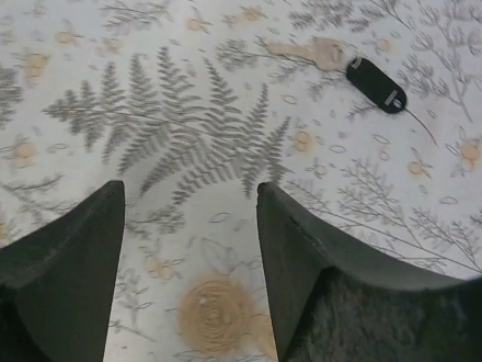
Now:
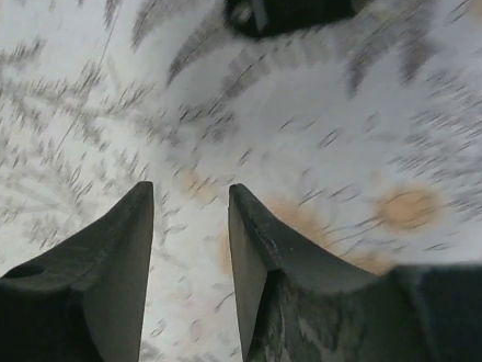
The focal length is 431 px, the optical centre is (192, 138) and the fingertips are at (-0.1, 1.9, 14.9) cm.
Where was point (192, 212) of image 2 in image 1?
[156, 288]
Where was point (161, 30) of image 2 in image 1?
[137, 164]
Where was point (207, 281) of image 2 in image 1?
[169, 351]
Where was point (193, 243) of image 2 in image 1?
[157, 316]
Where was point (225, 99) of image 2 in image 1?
[176, 204]
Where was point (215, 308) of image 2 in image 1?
out of view
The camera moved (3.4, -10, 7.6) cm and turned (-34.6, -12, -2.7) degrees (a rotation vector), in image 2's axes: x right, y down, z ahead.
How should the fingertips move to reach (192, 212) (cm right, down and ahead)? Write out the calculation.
In image 1: (156, 288)
Lens distortion: small
Without the rotation = (156, 288) rotated by (34.6, 12, 2.7) degrees = (249, 19)
Disparity in y = 19 - 212 = -193 px
Pixels from centre = 19 - 138 = -119 px
Depth = (focal length · move down - pixels from centre · move ahead) / disparity = (431 · (-10) - (-119) · 7.6) / (-193) = (-4310 - (-904.4)) / (-193) = -3405.6 / (-193) = 17.6 cm
Right of the camera = (x - centre x) · depth / focal length = (192 - 192) · 17.6 / 431 = 0.0 cm
Down from the camera = (y - centre y) · depth / focal length = (212 - 138) · 17.6 / 431 = 3.0 cm
Offset = (right, down, depth) - fingertips = (0.0, 3.0, 17.6) - (-0.1, 1.9, 14.9) = (0.1, 1.1, 2.7) cm
Is that point where the fingertips would close? no
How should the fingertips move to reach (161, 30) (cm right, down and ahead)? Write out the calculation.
In image 1: (137, 164)
Lens distortion: small
Without the rotation = (137, 164) rotated by (34.6, 12, 2.7) degrees = (235, -124)
Disparity in y = -124 - 30 = -154 px
Pixels from centre = -124 - 138 = -262 px
Depth = (focal length · move down - pixels from centre · move ahead) / disparity = (431 · (-10) - (-262) · 7.6) / (-154) = (-4310 - (-1991.2)) / (-154) = -2318.8 / (-154) = 15.1 cm
Right of the camera = (x - centre x) · depth / focal length = (161 - 192) · 15.1 / 431 = -1.1 cm
Down from the camera = (y - centre y) · depth / focal length = (30 - 138) · 15.1 / 431 = -3.8 cm
Offset = (right, down, depth) - fingertips = (-1.1, -3.8, 15.1) - (-0.1, 1.9, 14.9) = (-1.0, -5.7, 0.2) cm
Is that point where the fingertips would close? no
